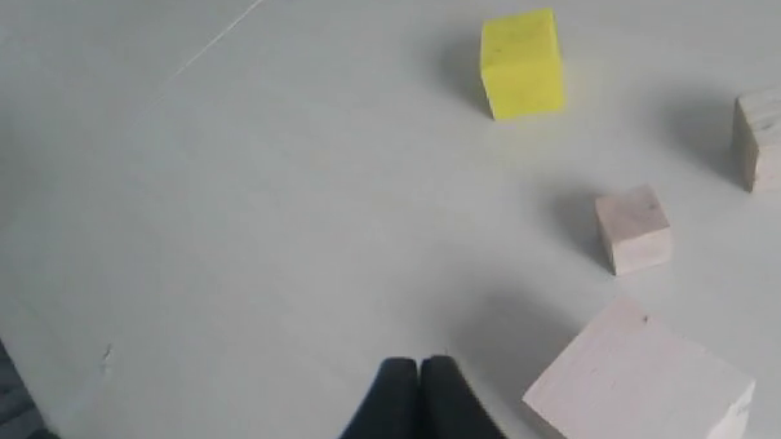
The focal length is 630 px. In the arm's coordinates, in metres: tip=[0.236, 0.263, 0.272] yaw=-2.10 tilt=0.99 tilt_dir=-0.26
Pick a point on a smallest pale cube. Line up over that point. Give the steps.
Smallest pale cube: at (633, 231)
Spot straight below the gripper: below the picture
Offset right in the picture ~ 0.055 m
Offset up in the picture ~ 0.191 m
Picture right, in the arm's axes = (cos(yaw), sin(yaw)) = (cos(-2.10), sin(-2.10)) = (-0.505, -0.863)
Picture up, in the arm's axes = (-sin(yaw), cos(yaw)) = (0.863, -0.505)
Move = offset right * picture right + offset up * picture up = 0.055 * (-0.505, -0.863) + 0.191 * (0.863, -0.505) = (0.137, -0.144) m
New position = tip + move = (0.236, 0.263) + (0.137, -0.144) = (0.373, 0.119) m
Distance to move = sqrt(0.137**2 + (-0.144)**2) = 0.199 m
Lined up before the move (within 0.02 m)? 0.199 >= 0.02, so no
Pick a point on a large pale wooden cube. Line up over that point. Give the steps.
Large pale wooden cube: at (639, 415)
Spot straight below the gripper: below the picture
Offset right in the picture ~ 0.037 m
Offset up in the picture ~ 0.059 m
Picture right, in the arm's axes = (cos(yaw), sin(yaw)) = (cos(-2.10), sin(-2.10)) = (-0.505, -0.863)
Picture up, in the arm's axes = (-sin(yaw), cos(yaw)) = (0.863, -0.505)
Move = offset right * picture right + offset up * picture up = 0.037 * (-0.505, -0.863) + 0.059 * (0.863, -0.505) = (0.032, -0.062) m
New position = tip + move = (0.236, 0.263) + (0.032, -0.062) = (0.268, 0.201) m
Distance to move = sqrt(0.032**2 + (-0.062)**2) = 0.070 m
Lined up before the move (within 0.02 m)? 0.070 >= 0.02, so no
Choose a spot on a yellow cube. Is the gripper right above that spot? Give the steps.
Yellow cube: at (523, 62)
Spot straight below the gripper: below the picture
Offset right in the picture ~ -0.001 m
Offset up in the picture ~ 0.363 m
Picture right, in the arm's axes = (cos(yaw), sin(yaw)) = (cos(-2.10), sin(-2.10)) = (-0.505, -0.863)
Picture up, in the arm's axes = (-sin(yaw), cos(yaw)) = (0.863, -0.505)
Move = offset right * picture right + offset up * picture up = -0.001 * (-0.505, -0.863) + 0.363 * (0.863, -0.505) = (0.314, -0.182) m
New position = tip + move = (0.236, 0.263) + (0.314, -0.182) = (0.550, 0.081) m
Distance to move = sqrt(0.314**2 + (-0.182)**2) = 0.363 m
Lined up (within 0.02 m)? 0.363 >= 0.02, so no
